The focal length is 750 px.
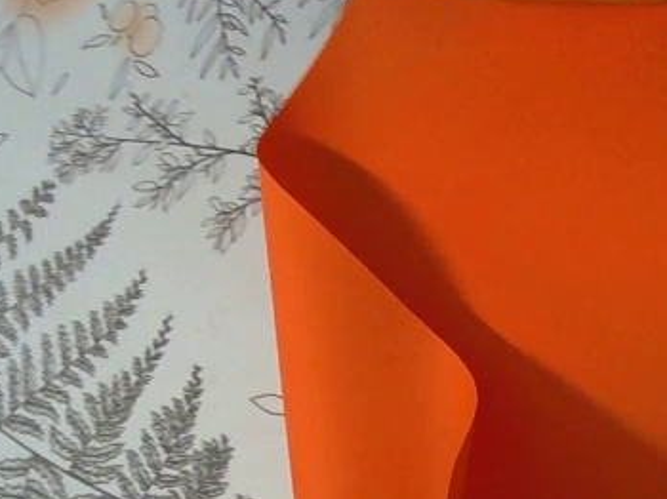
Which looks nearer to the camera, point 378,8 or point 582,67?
point 582,67

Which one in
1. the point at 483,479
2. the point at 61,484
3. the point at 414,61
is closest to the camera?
the point at 483,479

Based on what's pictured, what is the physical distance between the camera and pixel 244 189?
0.15 m

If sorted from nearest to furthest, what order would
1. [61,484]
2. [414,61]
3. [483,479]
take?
[483,479] → [414,61] → [61,484]

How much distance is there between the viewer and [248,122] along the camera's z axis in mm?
152

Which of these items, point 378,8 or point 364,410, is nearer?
point 364,410

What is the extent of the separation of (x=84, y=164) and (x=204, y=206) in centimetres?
3.8

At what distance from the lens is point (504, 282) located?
0.10 meters

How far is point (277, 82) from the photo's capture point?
0.496 ft

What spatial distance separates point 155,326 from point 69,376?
2.3 centimetres

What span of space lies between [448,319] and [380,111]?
3.6cm

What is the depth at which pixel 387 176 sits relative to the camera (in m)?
0.11

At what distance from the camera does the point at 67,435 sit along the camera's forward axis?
153mm

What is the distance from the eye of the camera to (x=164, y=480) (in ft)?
0.45

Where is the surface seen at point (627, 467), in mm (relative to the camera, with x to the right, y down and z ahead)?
(35, 26, 85)

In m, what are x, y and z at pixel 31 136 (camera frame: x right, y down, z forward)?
(-0.069, -0.026, 0.187)

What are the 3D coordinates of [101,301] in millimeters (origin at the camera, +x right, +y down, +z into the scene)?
(-46, 11, 159)

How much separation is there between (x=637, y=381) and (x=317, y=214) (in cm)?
5.5

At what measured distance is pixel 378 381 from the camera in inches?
4.05

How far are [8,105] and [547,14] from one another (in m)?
0.14

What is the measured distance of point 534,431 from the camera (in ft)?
0.30

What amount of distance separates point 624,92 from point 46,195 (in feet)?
0.42

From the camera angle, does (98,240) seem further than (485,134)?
Yes
